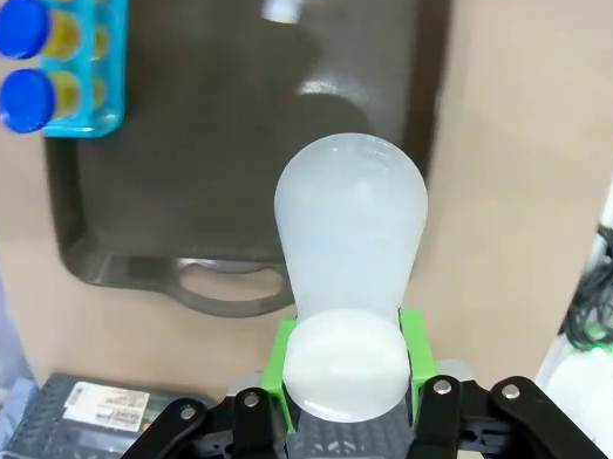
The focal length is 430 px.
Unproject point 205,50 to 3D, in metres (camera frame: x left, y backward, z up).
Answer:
(0.072, -0.278, 0.126)

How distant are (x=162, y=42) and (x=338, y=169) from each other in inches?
6.97

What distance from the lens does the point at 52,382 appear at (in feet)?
1.254

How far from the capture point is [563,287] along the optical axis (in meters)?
0.397

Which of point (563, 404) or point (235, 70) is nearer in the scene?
point (235, 70)

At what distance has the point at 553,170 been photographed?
1.116 feet

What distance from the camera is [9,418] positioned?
3.808ft

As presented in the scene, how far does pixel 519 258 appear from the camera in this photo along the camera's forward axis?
1.233 feet

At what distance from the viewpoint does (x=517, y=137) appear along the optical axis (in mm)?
325

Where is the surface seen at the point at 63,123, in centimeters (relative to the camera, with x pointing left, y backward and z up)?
(15.5, -23.6, 6.7)

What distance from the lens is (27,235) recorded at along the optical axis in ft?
1.078

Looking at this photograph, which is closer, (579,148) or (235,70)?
(235,70)

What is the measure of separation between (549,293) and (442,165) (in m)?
0.201

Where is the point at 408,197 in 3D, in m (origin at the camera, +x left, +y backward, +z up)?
(-0.047, -0.191, 0.015)

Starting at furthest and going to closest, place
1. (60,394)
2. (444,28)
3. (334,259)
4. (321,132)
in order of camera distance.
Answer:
1. (60,394)
2. (321,132)
3. (444,28)
4. (334,259)

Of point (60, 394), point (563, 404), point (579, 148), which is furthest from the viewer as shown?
point (563, 404)

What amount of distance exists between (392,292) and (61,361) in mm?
404

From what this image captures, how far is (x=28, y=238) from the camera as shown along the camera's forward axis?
32.9 cm

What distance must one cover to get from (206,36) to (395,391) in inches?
10.24

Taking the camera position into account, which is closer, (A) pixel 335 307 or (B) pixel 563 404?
(A) pixel 335 307

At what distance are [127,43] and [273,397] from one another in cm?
26.9

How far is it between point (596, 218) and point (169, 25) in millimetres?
427

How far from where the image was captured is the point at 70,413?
350 millimetres
